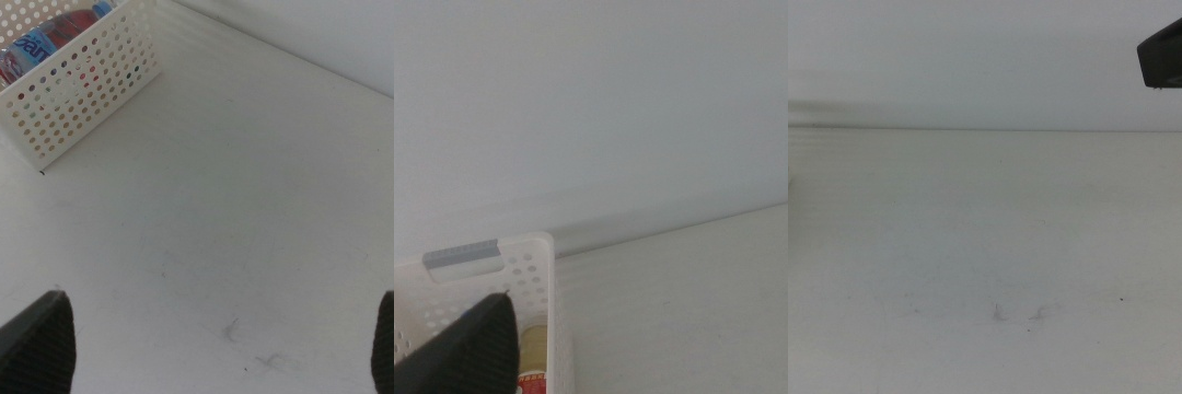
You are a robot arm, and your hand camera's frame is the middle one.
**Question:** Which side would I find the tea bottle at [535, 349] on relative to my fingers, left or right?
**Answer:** left

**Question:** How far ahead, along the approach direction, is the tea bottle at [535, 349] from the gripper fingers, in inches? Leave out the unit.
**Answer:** 12.7

